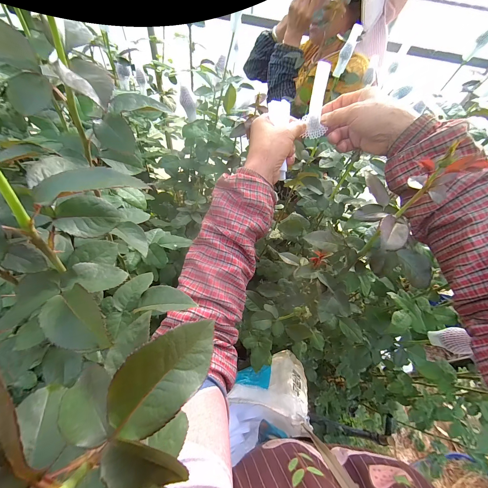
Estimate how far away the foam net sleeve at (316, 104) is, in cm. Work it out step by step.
Edges: (319, 60), (312, 138)
Real size ≈ 11.6 cm
Apparent size = √((319 − 312)² + (138 − 60)²) = 78 px
Focal length ≈ 230 px
Distance from the camera = focal length × real size ÷ apparent size = 230 × 11.6 ÷ 78 = 34.2 cm
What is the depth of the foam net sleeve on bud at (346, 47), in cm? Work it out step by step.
Edges: (359, 23), (335, 77)
Real size ≈ 14.7 cm
Apparent size = √((359 − 335)² + (77 − 23)²) = 59 px
Distance from the camera = focal length × real size ÷ apparent size = 230 × 14.7 ÷ 59 = 57.3 cm
